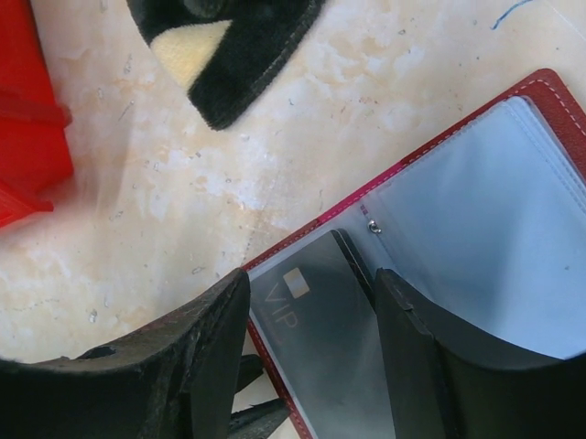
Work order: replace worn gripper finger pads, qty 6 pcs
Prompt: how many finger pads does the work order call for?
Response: 6 pcs

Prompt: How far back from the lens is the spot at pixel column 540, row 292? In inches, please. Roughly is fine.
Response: 6 inches

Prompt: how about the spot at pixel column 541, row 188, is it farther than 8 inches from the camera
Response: No

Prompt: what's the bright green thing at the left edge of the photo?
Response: The thing at the left edge is red, not green.

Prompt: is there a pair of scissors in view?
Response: No, there are no scissors in view.

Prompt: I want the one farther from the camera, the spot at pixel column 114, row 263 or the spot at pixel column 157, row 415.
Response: The spot at pixel column 114, row 263

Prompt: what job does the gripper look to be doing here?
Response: handling a card at a holder

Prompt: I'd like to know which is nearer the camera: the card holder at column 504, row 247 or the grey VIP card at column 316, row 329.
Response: The card holder

